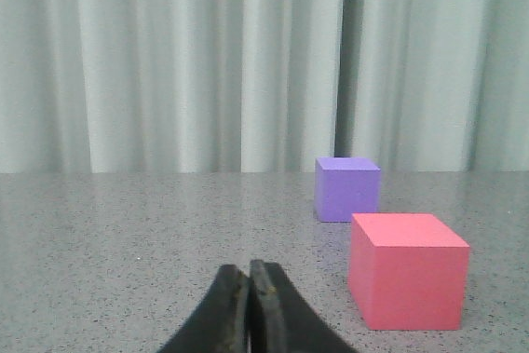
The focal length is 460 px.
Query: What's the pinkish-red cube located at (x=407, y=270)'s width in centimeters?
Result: The real width of the pinkish-red cube located at (x=407, y=270) is roughly 8.3 cm.
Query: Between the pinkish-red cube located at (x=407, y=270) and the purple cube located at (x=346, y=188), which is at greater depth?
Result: Between the pinkish-red cube located at (x=407, y=270) and the purple cube located at (x=346, y=188), the greater distance from the camera belongs to the purple cube.
